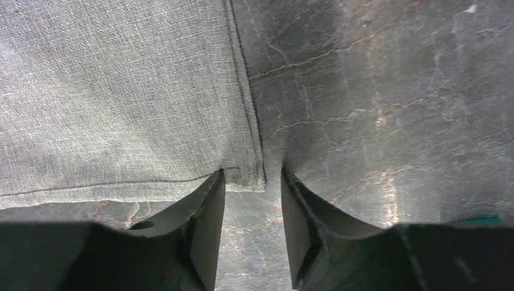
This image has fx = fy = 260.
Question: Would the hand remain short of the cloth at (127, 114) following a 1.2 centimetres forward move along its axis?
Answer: yes

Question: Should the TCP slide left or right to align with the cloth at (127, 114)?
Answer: Easy: left.

